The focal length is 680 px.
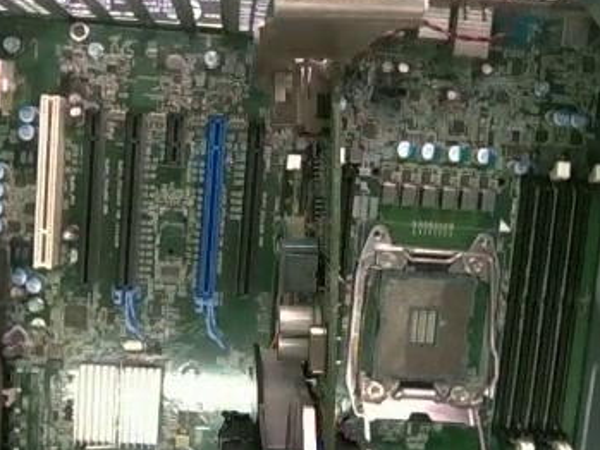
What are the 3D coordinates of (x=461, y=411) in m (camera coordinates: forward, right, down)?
(0.361, 0.085, 0.098)

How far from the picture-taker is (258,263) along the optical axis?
0.35 meters

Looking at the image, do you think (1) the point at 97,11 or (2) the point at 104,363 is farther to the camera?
(2) the point at 104,363

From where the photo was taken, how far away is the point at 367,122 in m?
0.35

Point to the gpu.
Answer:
[291, 397]

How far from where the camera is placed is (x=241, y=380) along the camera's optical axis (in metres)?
0.36

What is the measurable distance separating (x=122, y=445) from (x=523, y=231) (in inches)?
9.42

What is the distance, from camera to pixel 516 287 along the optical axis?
0.36m

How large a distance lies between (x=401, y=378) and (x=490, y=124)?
0.14m

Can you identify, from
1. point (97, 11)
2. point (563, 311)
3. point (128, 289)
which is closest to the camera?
point (97, 11)

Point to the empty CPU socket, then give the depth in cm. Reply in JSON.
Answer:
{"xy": [416, 328], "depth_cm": 36.2}

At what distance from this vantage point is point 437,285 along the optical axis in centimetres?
36.1

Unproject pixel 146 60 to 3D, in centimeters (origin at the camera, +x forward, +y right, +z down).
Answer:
(33.8, -7.7, -8.3)

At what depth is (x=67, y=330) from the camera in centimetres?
34.6

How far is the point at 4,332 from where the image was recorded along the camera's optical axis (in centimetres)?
33.9

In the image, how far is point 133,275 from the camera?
0.34m

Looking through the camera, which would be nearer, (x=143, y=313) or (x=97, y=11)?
(x=97, y=11)

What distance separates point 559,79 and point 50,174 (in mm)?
263

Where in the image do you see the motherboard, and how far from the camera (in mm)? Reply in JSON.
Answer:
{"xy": [140, 310], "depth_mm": 348}

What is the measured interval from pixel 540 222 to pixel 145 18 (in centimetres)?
22.5
